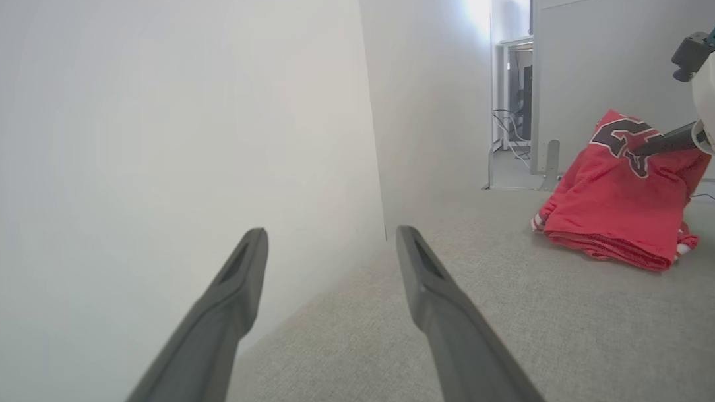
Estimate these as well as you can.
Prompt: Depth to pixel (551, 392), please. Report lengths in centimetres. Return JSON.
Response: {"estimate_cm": 21.5}

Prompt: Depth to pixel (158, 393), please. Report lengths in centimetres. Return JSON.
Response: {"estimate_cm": 5.5}

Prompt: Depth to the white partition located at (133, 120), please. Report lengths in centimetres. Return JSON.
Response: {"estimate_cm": 30.5}

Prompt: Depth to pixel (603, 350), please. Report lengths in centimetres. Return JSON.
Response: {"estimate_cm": 23.8}

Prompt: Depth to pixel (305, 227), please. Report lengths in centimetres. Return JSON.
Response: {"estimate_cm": 51.9}

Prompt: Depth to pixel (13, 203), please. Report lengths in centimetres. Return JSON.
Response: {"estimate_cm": 24.0}

